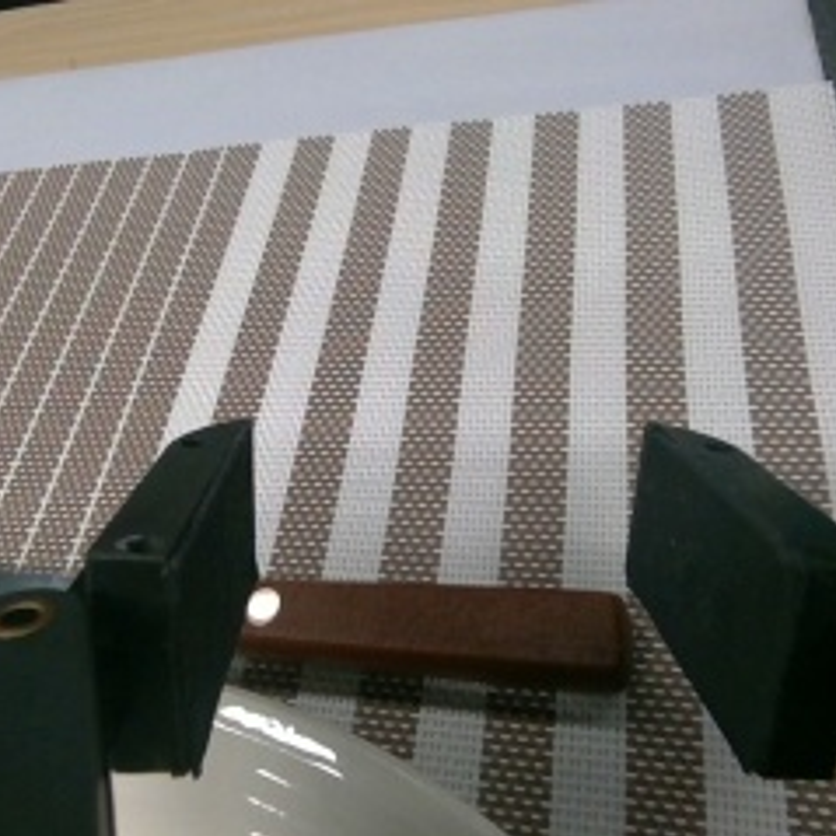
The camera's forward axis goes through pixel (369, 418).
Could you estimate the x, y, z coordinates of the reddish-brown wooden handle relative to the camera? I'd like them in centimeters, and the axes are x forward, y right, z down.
(12.6, 2.4, 3.6)
